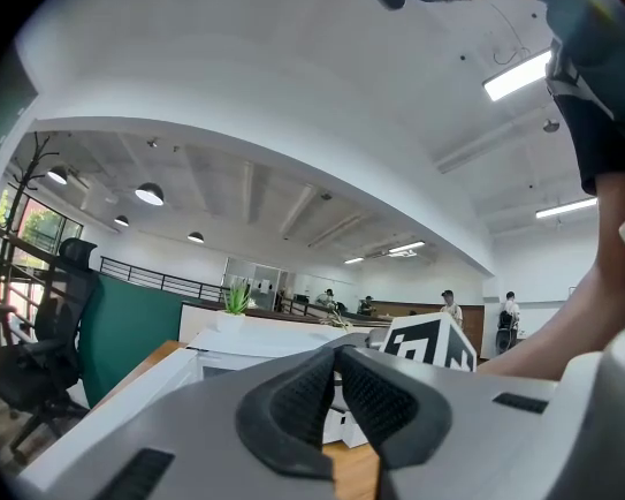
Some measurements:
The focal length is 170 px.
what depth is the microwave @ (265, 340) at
Maybe 0.378 m.

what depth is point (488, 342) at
Maybe 2.493 m.

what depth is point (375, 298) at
Maybe 5.720 m.

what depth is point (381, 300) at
Maybe 5.333 m.

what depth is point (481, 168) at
Maybe 2.002 m.

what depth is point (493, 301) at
Maybe 2.717 m.

